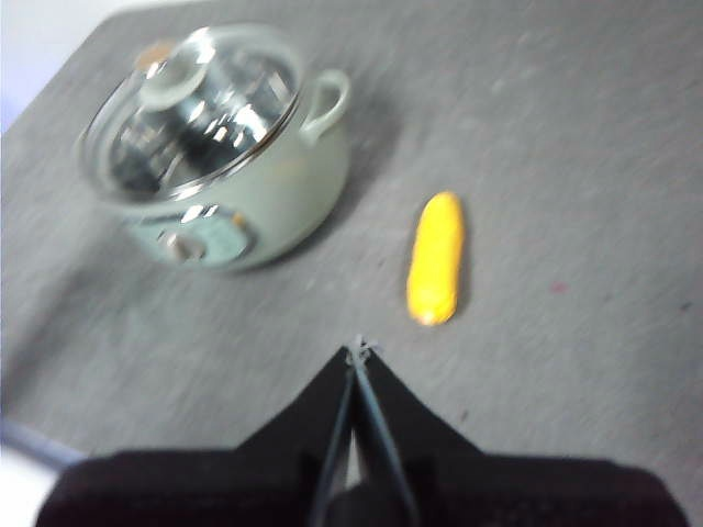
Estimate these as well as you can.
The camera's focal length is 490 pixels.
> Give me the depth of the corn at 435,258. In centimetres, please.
42.0cm
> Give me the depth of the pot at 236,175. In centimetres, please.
40.8cm
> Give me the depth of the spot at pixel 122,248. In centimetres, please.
60.2cm
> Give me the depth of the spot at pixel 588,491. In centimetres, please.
5.4cm
